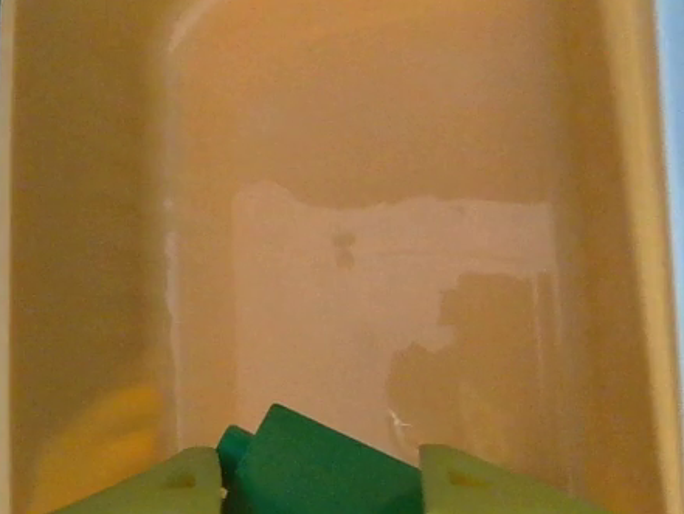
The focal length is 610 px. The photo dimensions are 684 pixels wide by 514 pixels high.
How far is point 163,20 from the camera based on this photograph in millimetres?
210

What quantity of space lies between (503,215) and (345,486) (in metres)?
0.124

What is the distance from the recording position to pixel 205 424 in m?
0.206

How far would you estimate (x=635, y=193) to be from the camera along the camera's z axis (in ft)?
0.413

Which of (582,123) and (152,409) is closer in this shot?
(582,123)

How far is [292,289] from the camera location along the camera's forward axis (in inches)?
7.98

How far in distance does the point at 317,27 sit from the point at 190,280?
0.098 meters

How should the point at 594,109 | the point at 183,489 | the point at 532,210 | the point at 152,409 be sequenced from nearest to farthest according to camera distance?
the point at 183,489, the point at 594,109, the point at 532,210, the point at 152,409

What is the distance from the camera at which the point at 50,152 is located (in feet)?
0.571

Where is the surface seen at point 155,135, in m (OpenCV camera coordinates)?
(-0.067, -0.044, 0.216)

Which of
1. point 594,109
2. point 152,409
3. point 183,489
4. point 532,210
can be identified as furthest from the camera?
point 152,409

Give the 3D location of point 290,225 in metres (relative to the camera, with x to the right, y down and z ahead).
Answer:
(-0.017, -0.010, 0.204)

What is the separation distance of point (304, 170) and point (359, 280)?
4.2 centimetres

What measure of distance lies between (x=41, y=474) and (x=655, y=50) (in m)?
0.180

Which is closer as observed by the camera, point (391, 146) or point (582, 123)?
point (582, 123)

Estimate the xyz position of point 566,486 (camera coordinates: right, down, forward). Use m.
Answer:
(0.064, 0.066, 0.176)

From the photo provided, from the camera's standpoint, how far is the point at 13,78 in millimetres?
164

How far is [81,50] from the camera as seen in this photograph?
18.7cm

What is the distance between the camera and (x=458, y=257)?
0.189 metres

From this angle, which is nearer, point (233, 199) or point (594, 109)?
point (594, 109)

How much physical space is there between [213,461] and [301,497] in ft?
0.044

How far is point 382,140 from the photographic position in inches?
7.81

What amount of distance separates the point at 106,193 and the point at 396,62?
0.341ft
